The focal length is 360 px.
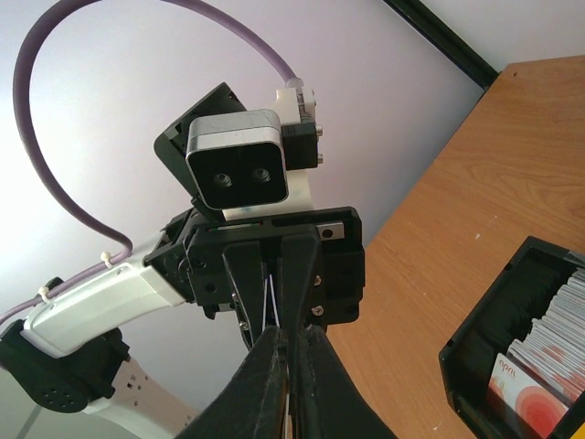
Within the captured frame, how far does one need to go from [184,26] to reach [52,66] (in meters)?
0.23

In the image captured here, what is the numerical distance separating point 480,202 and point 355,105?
0.31m

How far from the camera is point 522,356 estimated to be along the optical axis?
1.060ft

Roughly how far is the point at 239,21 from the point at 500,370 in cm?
63.8

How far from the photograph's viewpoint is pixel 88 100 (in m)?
0.62

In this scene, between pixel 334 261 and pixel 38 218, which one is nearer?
pixel 334 261

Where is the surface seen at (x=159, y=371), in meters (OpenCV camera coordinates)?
(-0.314, 0.364, 0.840)

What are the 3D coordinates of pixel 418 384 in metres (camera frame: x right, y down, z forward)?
(0.155, 0.205, 0.437)

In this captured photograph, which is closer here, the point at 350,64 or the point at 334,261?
the point at 334,261

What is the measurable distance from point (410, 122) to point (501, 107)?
17.4cm

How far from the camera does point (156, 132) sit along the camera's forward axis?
0.66 metres

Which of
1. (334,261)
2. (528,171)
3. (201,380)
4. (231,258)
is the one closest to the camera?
(231,258)

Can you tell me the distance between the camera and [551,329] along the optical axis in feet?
1.03

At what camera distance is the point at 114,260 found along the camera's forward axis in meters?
0.33

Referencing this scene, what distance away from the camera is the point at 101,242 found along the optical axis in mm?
708

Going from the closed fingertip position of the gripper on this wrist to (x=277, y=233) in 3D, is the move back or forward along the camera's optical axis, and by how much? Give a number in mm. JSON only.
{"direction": "forward", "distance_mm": 91}

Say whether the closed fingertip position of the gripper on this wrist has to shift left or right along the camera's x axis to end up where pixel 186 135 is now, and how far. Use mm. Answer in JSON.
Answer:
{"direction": "left", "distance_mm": 73}

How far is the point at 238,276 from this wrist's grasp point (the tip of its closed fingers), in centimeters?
8.0

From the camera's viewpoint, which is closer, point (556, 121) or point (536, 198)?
point (536, 198)

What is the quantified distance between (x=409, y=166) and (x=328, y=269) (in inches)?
23.88

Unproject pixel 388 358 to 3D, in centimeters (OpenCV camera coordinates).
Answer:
(13.6, 19.8, 50.4)

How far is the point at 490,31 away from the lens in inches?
23.06

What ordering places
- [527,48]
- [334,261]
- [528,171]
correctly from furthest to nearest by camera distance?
[527,48] > [528,171] > [334,261]

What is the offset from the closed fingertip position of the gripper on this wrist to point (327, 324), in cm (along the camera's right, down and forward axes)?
(2.0, 3.0, 11.6)

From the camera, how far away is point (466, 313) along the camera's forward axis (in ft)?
1.42

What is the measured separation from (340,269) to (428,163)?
0.62 meters

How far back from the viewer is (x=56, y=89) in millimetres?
610
